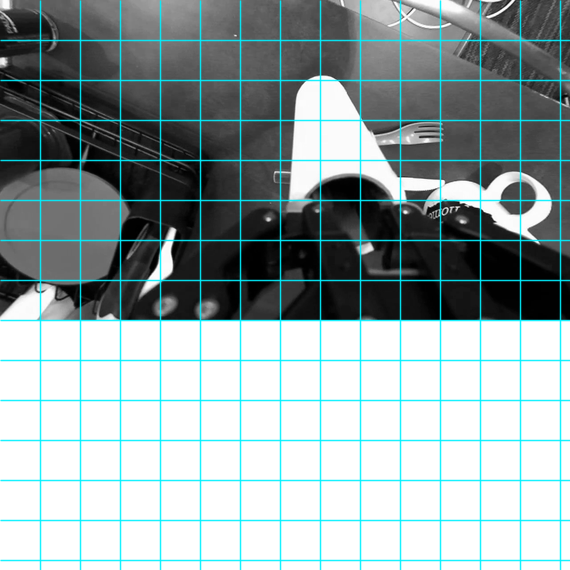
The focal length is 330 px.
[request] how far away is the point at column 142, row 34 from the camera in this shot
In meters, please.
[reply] 0.38
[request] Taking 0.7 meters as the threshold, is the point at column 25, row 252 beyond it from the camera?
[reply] nope
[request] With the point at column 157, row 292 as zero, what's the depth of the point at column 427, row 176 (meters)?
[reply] 0.33
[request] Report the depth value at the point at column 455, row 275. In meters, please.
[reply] 0.09
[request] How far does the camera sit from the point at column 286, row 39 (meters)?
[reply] 0.37
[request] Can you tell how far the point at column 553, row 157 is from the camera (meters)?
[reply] 0.39
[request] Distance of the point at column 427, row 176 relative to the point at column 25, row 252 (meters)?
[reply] 0.51
